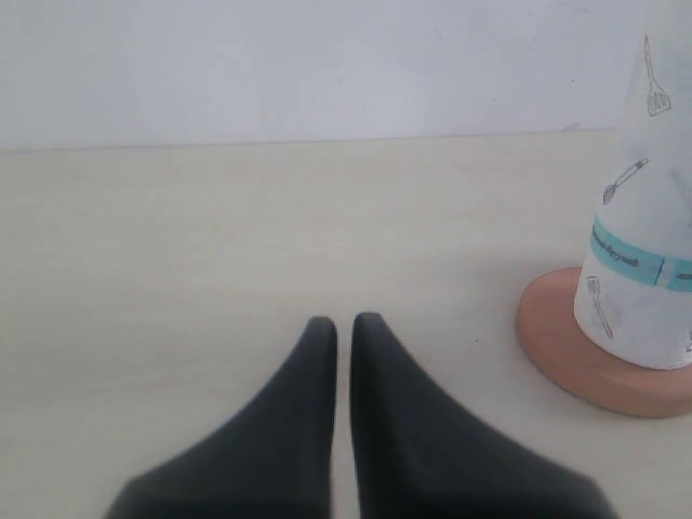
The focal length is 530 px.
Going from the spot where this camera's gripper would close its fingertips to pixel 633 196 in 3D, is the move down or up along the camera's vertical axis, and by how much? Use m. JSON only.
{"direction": "up", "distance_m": 0.052}

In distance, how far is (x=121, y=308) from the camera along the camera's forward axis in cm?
39.4

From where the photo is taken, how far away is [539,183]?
22.38 inches

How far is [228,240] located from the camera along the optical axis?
1.545 feet

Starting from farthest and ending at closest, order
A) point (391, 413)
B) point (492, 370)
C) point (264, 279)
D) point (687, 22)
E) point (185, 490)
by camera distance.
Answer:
1. point (264, 279)
2. point (492, 370)
3. point (687, 22)
4. point (391, 413)
5. point (185, 490)

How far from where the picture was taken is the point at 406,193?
54.9 cm

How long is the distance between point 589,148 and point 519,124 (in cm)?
8.8

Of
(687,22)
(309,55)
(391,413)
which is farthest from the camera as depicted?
(309,55)

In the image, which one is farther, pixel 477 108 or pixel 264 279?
pixel 477 108

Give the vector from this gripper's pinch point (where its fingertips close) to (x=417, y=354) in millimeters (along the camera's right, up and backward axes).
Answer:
(48, -47, -236)

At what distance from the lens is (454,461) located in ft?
0.20

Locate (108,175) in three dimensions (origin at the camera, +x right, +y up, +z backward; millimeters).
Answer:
(-254, 65, -580)

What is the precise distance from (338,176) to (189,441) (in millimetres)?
342

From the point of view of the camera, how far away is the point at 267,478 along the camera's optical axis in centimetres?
5.6

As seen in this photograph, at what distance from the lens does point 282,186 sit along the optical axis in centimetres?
55.9

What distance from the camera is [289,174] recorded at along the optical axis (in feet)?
1.92

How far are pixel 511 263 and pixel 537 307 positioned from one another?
0.08 m

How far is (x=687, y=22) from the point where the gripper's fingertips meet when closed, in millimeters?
223

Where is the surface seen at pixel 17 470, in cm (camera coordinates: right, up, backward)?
(-17.3, -12.5, -28.4)

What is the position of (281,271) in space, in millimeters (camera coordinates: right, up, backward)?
(-51, -30, -433)

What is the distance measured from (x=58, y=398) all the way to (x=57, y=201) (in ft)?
0.88

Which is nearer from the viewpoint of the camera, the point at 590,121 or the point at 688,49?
the point at 688,49

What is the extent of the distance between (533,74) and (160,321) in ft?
1.69

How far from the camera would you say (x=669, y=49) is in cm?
24.1

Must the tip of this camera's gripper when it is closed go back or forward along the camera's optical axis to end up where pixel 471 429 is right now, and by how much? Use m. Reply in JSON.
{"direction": "back", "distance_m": 0.048}

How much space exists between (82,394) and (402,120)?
0.47 m
